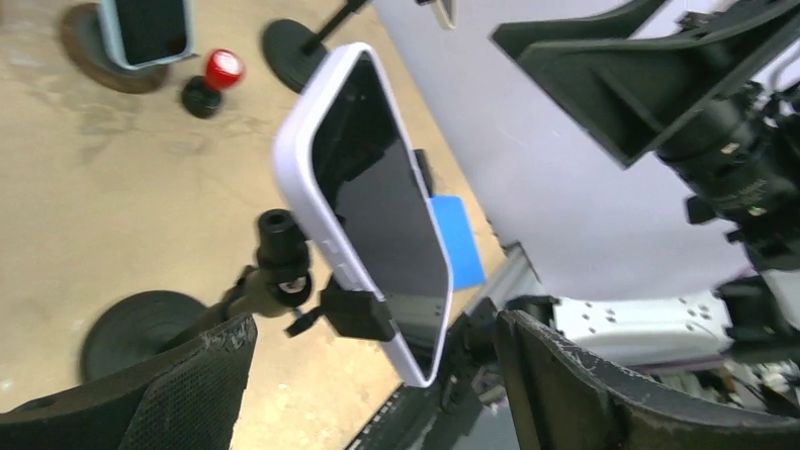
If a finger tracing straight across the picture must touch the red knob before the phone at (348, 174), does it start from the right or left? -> Left
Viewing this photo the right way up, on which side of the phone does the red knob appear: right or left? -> Left
